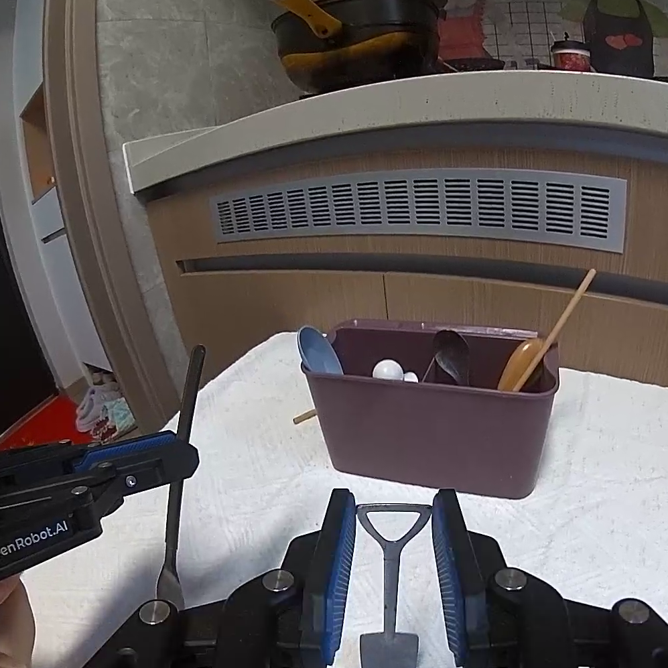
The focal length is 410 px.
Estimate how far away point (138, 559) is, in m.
0.28
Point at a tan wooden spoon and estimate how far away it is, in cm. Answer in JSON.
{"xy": [520, 356], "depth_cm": 30.5}
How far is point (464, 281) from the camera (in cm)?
47.3
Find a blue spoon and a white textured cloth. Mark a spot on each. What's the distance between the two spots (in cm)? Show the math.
Blue spoon: at (319, 349), depth: about 31.6 cm
White textured cloth: at (610, 476), depth: about 31.5 cm
Offset across the image: about 26.6 cm
Depth offset = 31.6 - 31.5 = 0.1 cm
Total distance = sqrt(offset across the image^2 + depth offset^2) = sqrt(26.6^2 + 0.1^2) = 26.6 cm
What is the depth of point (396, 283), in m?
0.52
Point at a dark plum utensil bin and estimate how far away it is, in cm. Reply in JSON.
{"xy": [436, 436], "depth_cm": 29.9}
